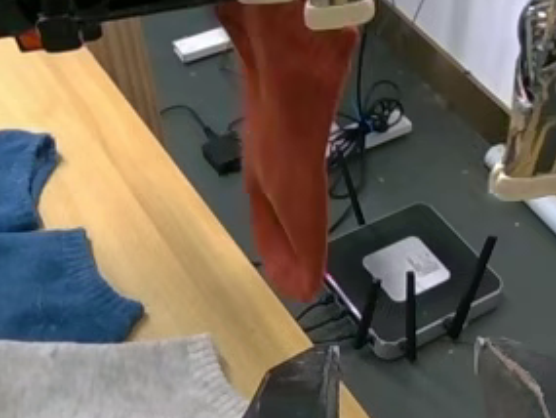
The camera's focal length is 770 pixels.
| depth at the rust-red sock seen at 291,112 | 32.8 cm |
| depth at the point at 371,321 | 113.0 cm |
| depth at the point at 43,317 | 40.9 cm |
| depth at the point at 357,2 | 26.9 cm |
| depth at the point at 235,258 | 44.3 cm |
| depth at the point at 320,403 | 7.8 cm |
